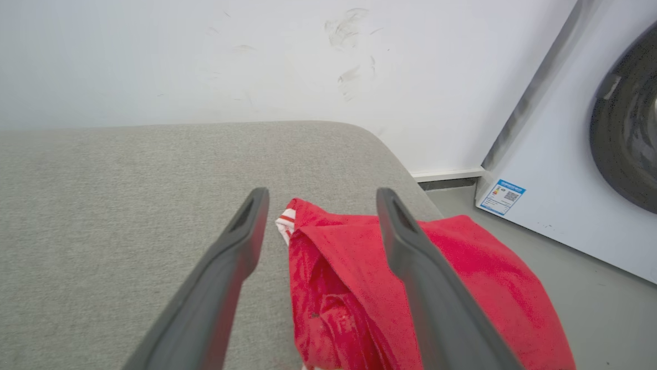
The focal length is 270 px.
Input: What's the distance to the spot at pixel 617,257 from the camera position (cm)?
Output: 80.8 cm.
Input: So how far away from us is the white wall at 186,50 in this picture (cm)?
Output: 45.3 cm.
Input: The white washing machine at 586,166: more than 30 cm from the lens or not? Answer yes or no.
Output: Yes.
Input: Which lies at the greater depth: the garment at 348,270 or the grey floor at 602,316?
Output: The grey floor.
Input: distance camera the spot at pixel 233,167
[cm]
Output: 30.7 cm.
Input: Which sits further from the lens, the spot at pixel 203,177 or the spot at pixel 457,117?
Output: The spot at pixel 457,117.
Input: Next, the distance between the spot at pixel 457,117 and the grey floor at 602,316. [cm]
Output: 68.1 cm.
Input: Determine whether the spot at pixel 411,358 or the spot at pixel 217,19 is closer to the camera.
Output: The spot at pixel 411,358.
